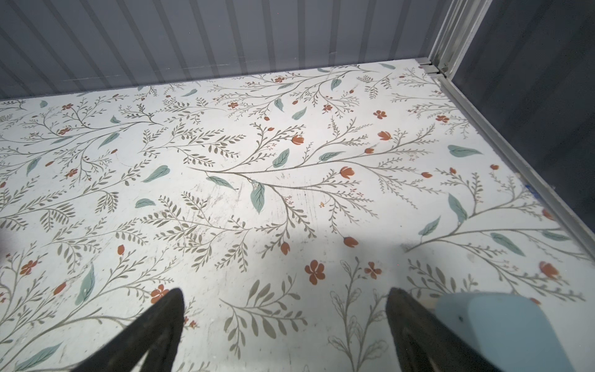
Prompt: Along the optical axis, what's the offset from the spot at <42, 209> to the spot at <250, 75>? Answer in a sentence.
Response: The distance from the camera to the spot at <250, 75> exceeds that to the spot at <42, 209> by 0.150 metres.

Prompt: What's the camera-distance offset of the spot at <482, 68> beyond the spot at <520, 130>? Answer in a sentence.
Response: From the viewpoint, the spot at <482, 68> is farther than the spot at <520, 130> by approximately 0.057 metres.

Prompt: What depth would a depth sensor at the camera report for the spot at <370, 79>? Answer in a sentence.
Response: The depth of the spot at <370, 79> is 0.346 metres.

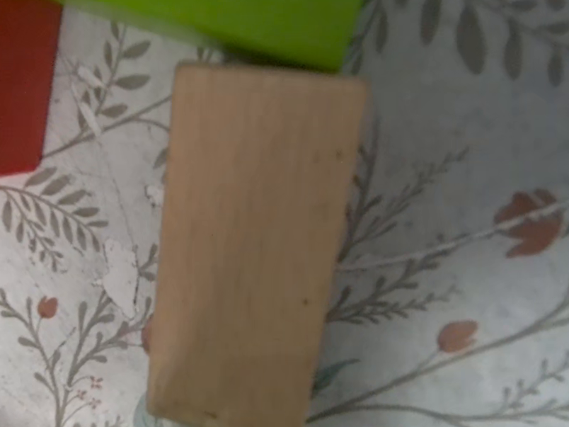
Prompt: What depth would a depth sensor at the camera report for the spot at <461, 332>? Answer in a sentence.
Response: The depth of the spot at <461, 332> is 0.108 metres.

